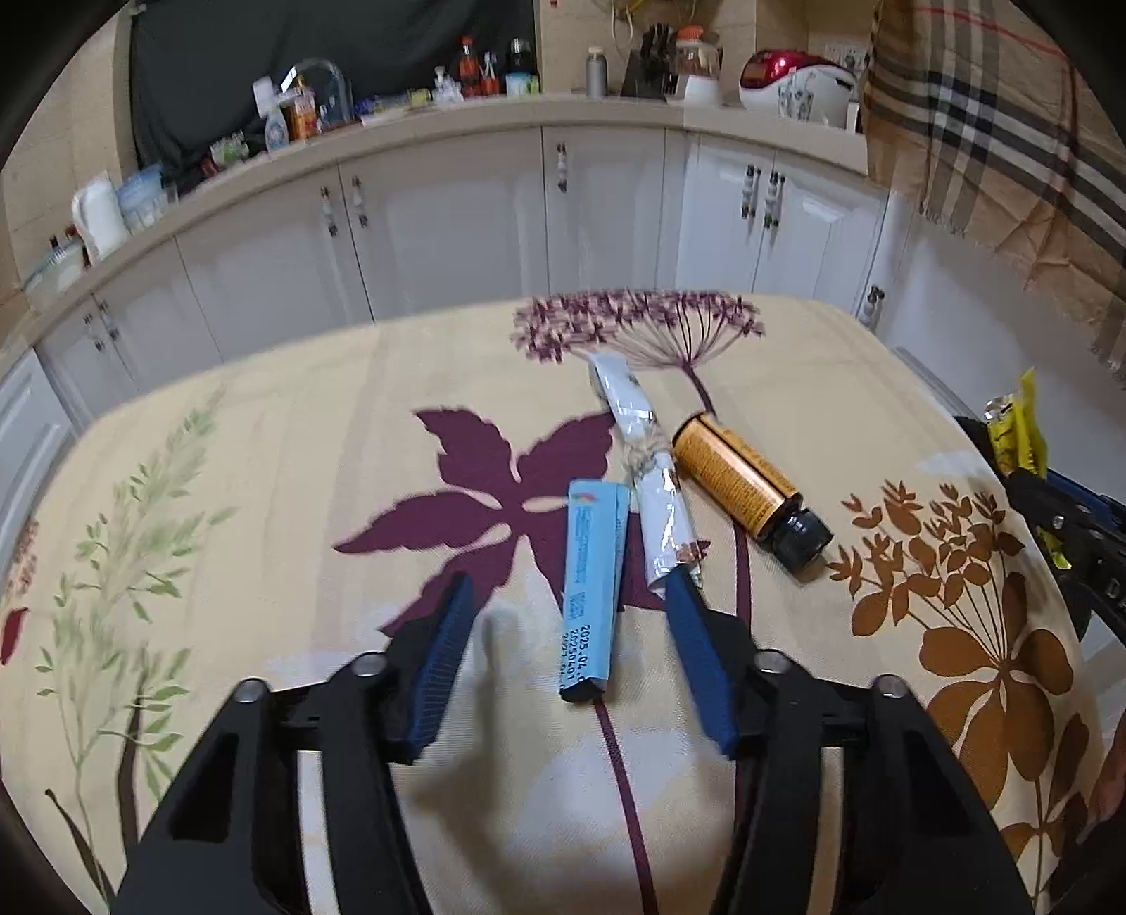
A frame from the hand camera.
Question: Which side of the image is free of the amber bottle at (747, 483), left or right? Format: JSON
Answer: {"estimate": "left"}

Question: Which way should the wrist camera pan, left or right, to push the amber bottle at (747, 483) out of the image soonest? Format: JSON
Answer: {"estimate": "left"}

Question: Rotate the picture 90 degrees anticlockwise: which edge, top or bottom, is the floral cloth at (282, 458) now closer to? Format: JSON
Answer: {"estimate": "bottom"}

